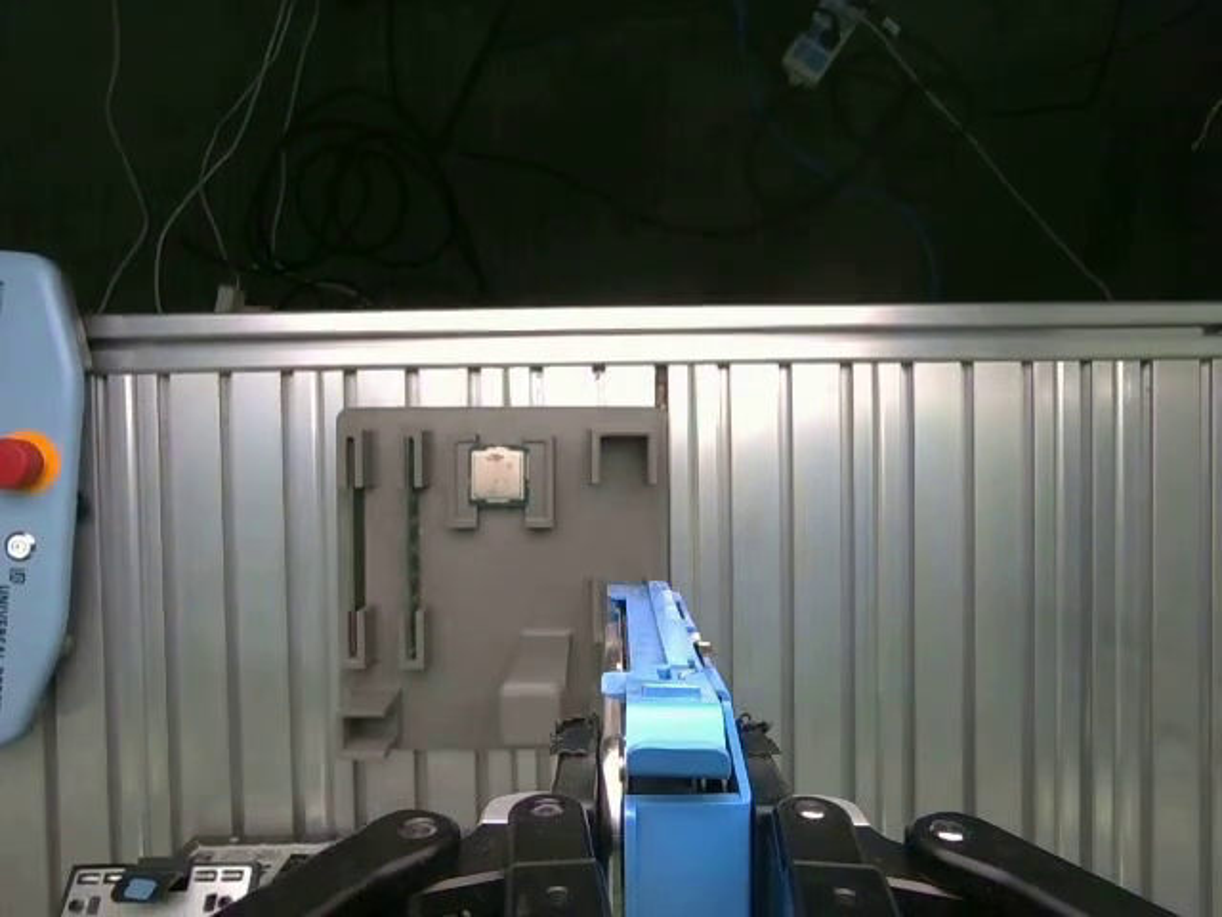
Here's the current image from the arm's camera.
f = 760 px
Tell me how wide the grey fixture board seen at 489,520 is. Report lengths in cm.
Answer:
about 16 centimeters
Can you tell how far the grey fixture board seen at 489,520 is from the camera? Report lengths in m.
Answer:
about 0.47 meters
